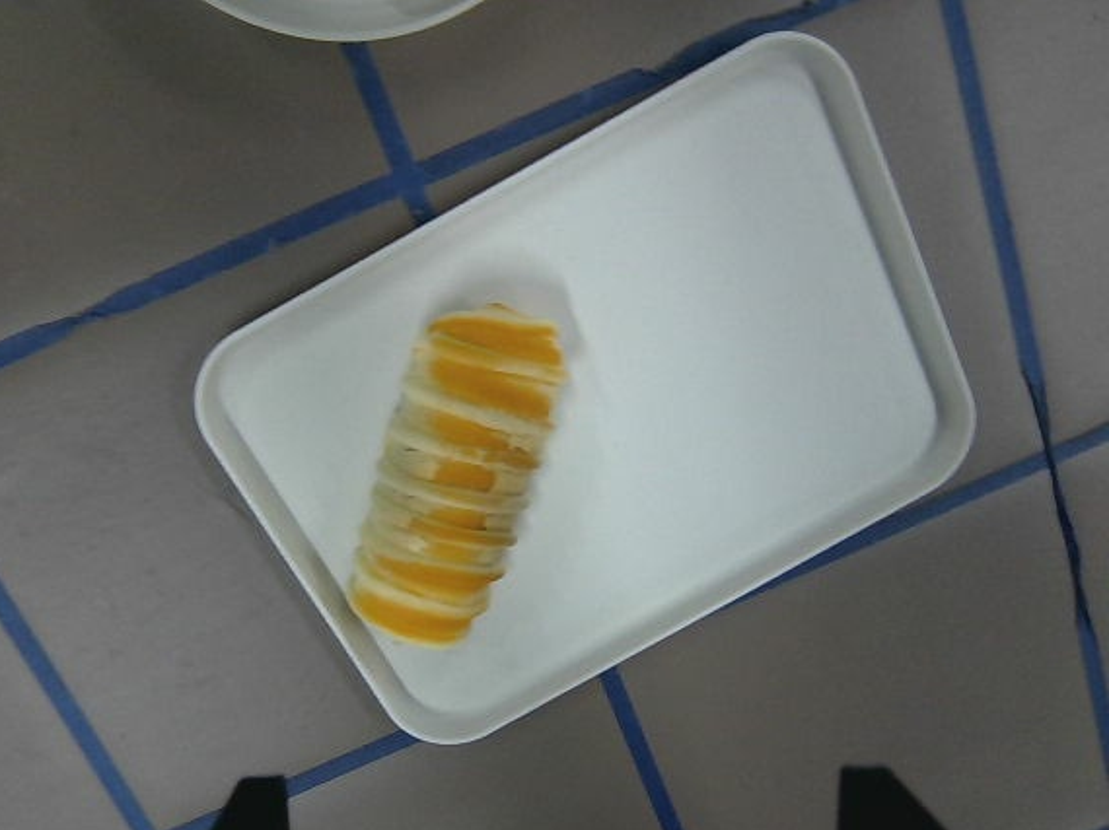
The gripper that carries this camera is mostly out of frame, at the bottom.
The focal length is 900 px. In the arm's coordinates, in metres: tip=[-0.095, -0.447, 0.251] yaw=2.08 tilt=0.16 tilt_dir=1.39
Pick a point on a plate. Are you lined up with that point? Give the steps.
Plate: at (765, 397)
Where the gripper would land: (458, 503)
Offset right in the picture ≈ 0.144 m
Offset up in the picture ≈ 0.031 m
Picture right, in the arm's axes = (cos(yaw), sin(yaw)) = (cos(2.08), sin(2.08)) = (-0.487, 0.873)
Picture up, in the arm's axes = (-sin(yaw), cos(yaw)) = (-0.873, -0.487)
Move = offset right × picture right + offset up × picture up = 0.144 × (-0.487, 0.873) + 0.031 × (-0.873, -0.487) = (-0.097, 0.111) m
Target = tip + move = (-0.095, -0.447) + (-0.097, 0.111) = (-0.192, -0.336) m
Distance to move = √((-0.097)² + 0.111²) = 0.147 m
Lined up (within 0.02 m)? 0.147 ≥ 0.02, so no
